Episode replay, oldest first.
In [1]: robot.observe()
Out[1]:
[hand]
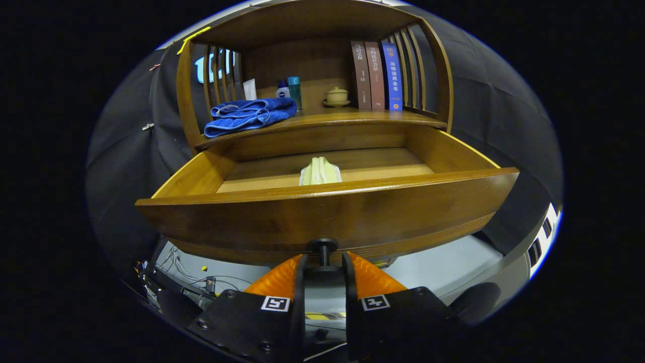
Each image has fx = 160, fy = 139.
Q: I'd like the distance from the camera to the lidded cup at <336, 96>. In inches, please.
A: The distance from the camera to the lidded cup at <336, 96> comes out to 16.6 in.
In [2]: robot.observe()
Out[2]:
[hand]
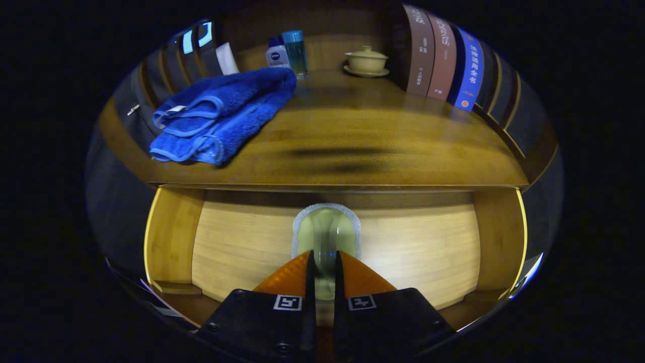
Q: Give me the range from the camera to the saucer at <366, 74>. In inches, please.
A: The range from the camera to the saucer at <366, 74> is 8.5 in.
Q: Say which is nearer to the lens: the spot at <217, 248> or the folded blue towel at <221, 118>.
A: Depth-wise, of the spot at <217, 248> and the folded blue towel at <221, 118>, the nearer is the folded blue towel at <221, 118>.
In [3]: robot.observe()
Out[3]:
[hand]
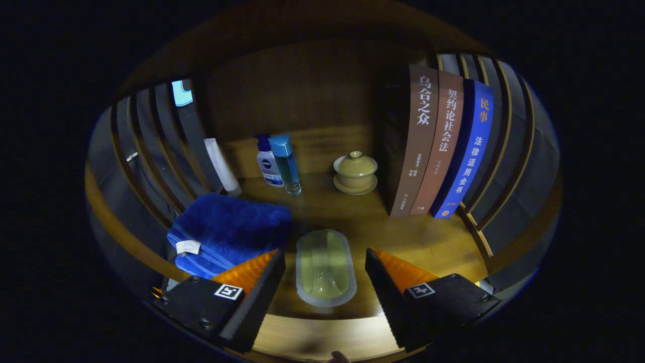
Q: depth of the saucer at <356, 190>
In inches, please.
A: The camera is separated from the saucer at <356, 190> by 12.0 in.
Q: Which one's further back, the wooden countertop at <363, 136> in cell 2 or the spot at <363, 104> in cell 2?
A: Of the wooden countertop at <363, 136> in cell 2 and the spot at <363, 104> in cell 2, the more remote from the camera is the spot at <363, 104> in cell 2.
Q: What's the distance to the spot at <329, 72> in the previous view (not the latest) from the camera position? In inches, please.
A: The estimated depth of the spot at <329, 72> in the previous view (not the latest) from the camera is 9.4 in.
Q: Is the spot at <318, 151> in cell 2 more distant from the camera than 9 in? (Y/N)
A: N.
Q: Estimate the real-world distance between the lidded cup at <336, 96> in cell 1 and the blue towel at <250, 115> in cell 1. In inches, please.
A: Between the lidded cup at <336, 96> in cell 1 and the blue towel at <250, 115> in cell 1, the distance is 11.1 in.
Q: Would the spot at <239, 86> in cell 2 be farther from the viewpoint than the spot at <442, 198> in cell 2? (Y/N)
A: N.
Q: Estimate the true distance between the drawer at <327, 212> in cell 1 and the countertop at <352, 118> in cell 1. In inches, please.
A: The straight-line distance between the drawer at <327, 212> in cell 1 and the countertop at <352, 118> in cell 1 is 8.5 in.
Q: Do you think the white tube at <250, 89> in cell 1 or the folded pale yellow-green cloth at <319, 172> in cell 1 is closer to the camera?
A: Comparing the white tube at <250, 89> in cell 1 with the folded pale yellow-green cloth at <319, 172> in cell 1, the nearer to the camera is the folded pale yellow-green cloth.
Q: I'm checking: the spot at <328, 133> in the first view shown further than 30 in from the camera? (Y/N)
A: N.
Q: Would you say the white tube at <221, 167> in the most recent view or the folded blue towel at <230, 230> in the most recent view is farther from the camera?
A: Of the two, the white tube at <221, 167> in the most recent view and the folded blue towel at <230, 230> in the most recent view, the farther is the white tube.
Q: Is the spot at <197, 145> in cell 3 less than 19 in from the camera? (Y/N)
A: Y.
